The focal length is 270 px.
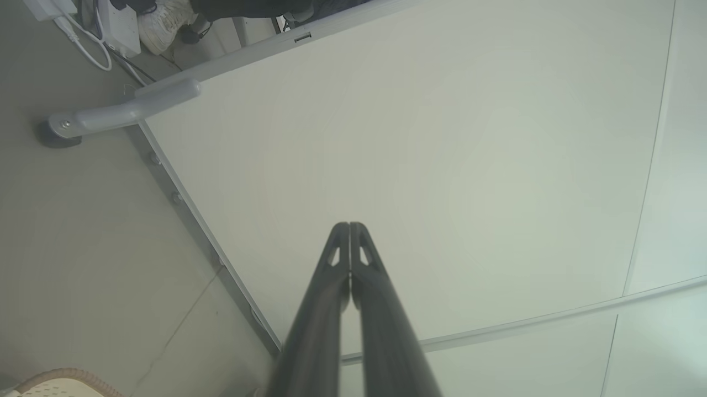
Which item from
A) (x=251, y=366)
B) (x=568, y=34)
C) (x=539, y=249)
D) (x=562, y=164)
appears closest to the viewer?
(x=568, y=34)

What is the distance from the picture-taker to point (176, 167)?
0.68 m

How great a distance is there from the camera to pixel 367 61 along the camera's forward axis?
572 millimetres

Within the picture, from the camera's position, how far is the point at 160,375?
583mm

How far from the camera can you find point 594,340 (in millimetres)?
951

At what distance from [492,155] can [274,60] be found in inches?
21.73

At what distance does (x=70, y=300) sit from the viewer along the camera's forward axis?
0.46 metres

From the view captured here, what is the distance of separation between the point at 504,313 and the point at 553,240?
12.02 inches

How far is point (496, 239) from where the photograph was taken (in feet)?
2.52

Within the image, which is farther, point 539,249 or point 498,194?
point 539,249

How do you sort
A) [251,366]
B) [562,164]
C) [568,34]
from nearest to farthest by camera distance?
[568,34]
[562,164]
[251,366]

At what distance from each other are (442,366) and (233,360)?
76.0 cm

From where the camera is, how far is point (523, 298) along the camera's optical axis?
0.87 m

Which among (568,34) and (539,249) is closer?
(568,34)

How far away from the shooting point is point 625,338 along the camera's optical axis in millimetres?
936

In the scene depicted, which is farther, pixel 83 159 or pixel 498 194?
pixel 498 194

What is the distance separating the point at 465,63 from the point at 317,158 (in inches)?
15.43

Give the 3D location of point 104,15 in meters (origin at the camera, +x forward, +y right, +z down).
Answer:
(0.656, -0.653, -0.515)

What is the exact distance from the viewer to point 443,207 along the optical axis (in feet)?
2.39

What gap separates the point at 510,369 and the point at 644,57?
3.543 feet

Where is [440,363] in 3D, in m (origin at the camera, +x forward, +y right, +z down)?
(1.021, 0.335, 0.588)

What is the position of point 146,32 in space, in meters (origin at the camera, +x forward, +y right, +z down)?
(0.782, -0.629, -0.546)

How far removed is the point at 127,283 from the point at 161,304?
9.8 cm
